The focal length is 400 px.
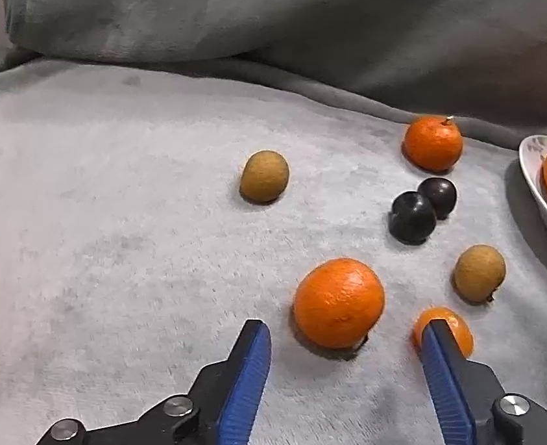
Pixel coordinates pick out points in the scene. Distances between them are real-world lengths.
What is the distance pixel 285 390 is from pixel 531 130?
32.7 cm

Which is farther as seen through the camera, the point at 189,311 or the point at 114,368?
the point at 189,311

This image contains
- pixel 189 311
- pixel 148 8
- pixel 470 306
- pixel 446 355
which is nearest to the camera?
pixel 446 355

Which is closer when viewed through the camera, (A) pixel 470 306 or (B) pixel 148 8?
(A) pixel 470 306

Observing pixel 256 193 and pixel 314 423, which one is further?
pixel 256 193

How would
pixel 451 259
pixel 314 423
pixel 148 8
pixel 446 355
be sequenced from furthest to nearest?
1. pixel 148 8
2. pixel 451 259
3. pixel 314 423
4. pixel 446 355

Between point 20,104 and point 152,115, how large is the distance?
0.10m

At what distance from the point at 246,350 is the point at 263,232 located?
0.10 meters

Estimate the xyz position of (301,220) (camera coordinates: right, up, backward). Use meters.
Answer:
(0.014, 0.001, -0.205)

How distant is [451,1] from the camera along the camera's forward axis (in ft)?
0.79

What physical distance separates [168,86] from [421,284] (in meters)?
0.21

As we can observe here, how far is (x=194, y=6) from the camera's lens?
0.25 metres

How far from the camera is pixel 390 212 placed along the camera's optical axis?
0.22 meters

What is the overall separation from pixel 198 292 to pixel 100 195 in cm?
7.6

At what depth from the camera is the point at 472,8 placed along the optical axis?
0.24 meters

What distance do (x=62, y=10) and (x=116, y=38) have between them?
51mm

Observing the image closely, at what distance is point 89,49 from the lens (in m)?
0.27

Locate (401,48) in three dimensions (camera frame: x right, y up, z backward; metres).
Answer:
(0.094, 0.136, -0.276)

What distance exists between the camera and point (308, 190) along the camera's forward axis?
222 millimetres

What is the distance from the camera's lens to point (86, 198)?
0.623 ft

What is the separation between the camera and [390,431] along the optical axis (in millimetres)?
135

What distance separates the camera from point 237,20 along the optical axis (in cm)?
24.9

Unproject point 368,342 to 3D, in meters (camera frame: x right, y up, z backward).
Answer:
(0.040, -0.052, -0.164)
